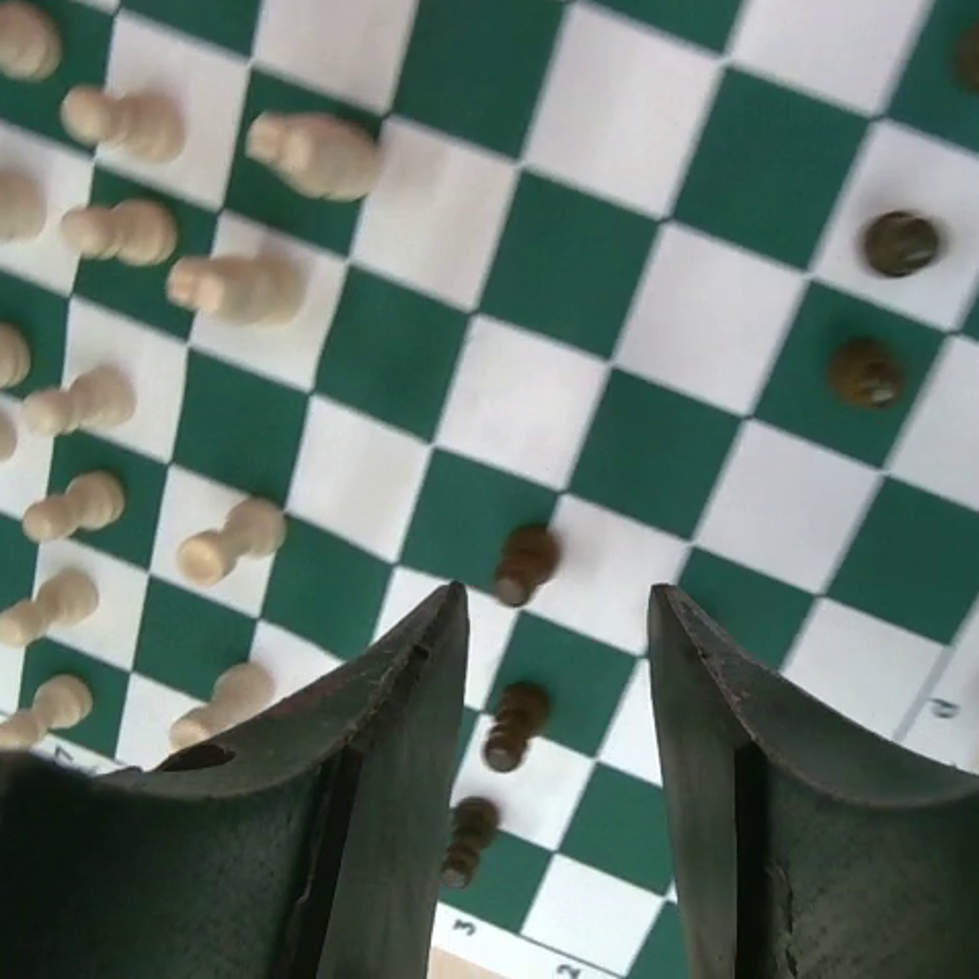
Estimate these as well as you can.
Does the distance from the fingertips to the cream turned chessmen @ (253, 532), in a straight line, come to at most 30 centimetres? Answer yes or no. yes
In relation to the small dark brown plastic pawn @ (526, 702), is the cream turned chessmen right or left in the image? left
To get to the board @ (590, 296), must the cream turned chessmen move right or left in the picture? right
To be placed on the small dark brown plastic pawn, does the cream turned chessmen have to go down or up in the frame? down
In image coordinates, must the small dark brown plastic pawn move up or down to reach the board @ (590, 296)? up
